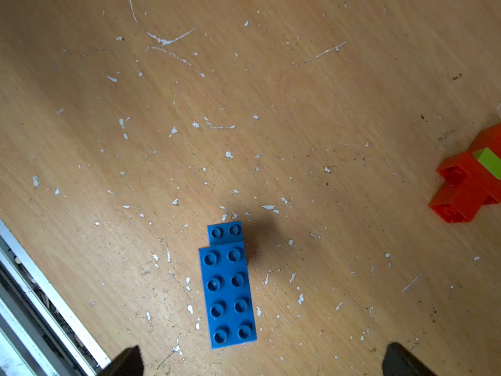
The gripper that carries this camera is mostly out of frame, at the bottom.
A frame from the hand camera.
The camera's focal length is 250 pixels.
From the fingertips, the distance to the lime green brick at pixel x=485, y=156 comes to 32.8 cm.
